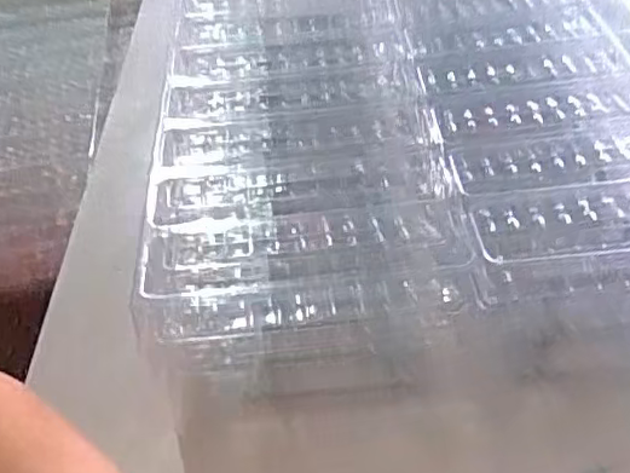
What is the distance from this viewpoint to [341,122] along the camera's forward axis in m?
0.508

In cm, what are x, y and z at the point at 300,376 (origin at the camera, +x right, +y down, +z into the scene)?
(-0.8, 8.1, 41.2)

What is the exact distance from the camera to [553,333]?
1.305 ft

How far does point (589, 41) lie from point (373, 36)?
16.4 centimetres

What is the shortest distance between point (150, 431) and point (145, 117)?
337 mm

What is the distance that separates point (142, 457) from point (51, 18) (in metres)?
0.698

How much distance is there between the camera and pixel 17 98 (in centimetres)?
79.9

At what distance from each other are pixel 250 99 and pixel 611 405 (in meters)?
0.320

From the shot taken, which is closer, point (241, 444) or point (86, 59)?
point (241, 444)

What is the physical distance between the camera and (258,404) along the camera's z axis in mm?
415

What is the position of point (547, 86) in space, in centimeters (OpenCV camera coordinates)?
(15.9, -10.2, 49.8)

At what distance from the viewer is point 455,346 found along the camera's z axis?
0.399 metres

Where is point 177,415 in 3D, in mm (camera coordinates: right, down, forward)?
(-79, 104, 415)

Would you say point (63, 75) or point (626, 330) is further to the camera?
point (63, 75)

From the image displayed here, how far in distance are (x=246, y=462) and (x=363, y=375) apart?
8.1 centimetres

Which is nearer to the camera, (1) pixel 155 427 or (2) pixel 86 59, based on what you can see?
(1) pixel 155 427

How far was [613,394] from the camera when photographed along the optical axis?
404 millimetres

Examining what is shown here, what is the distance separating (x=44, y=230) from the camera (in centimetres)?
72.7

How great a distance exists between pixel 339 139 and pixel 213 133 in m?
0.087

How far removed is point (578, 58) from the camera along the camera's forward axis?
1.814 ft

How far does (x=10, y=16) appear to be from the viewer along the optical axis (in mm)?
898
